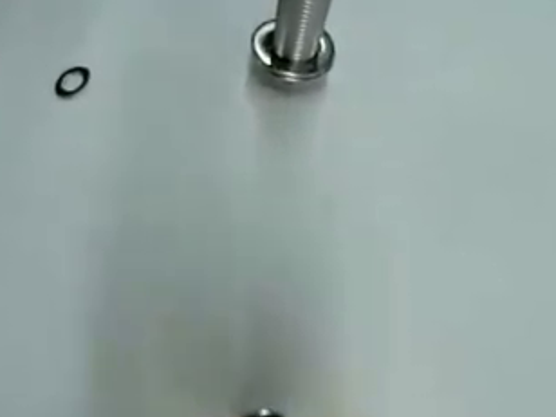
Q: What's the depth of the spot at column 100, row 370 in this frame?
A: Around 4.8in
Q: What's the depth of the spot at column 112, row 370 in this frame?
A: Around 4.9in
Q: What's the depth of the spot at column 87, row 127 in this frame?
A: Around 6.0in
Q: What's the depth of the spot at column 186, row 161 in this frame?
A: Around 6.0in
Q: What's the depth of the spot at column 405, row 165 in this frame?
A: Around 6.4in
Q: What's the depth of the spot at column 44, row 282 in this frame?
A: Around 5.1in
